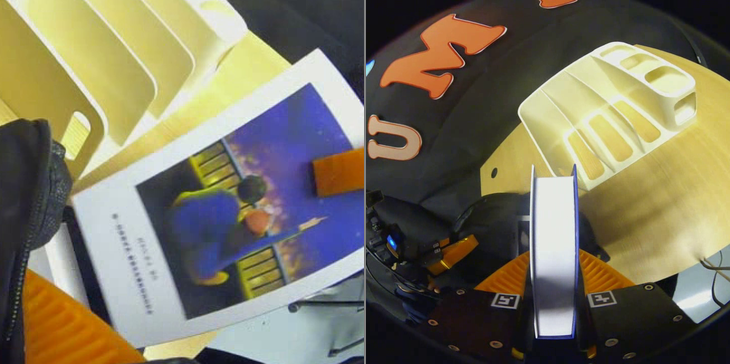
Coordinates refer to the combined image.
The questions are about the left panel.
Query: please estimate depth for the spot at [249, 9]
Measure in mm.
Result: About 1040 mm.
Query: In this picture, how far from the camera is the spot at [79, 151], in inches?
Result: About 14.8 in.
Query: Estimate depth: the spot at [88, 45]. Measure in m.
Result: About 0.380 m.
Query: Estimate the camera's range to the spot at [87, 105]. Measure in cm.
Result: About 31.8 cm.
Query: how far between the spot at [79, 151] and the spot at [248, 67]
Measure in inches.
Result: About 20.6 in.
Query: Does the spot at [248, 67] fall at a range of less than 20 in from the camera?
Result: Nope.
